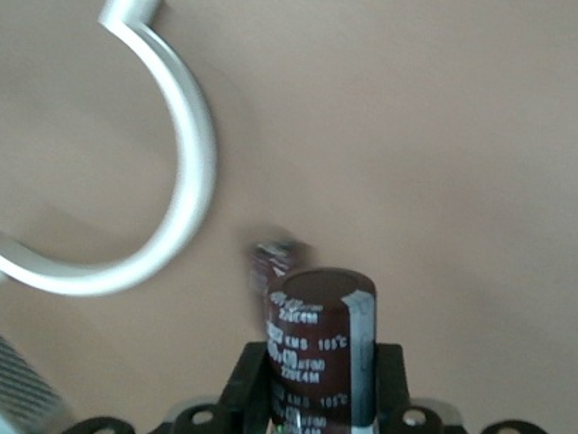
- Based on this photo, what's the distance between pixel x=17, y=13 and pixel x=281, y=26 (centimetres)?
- 14.9 cm
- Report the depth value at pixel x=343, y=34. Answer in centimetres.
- 28.4 cm
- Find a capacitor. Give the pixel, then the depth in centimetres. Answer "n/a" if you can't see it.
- x=319, y=363, 14.3 cm
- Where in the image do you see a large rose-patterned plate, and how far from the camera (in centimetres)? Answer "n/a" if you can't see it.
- n/a
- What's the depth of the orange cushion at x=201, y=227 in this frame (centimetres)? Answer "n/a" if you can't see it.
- n/a
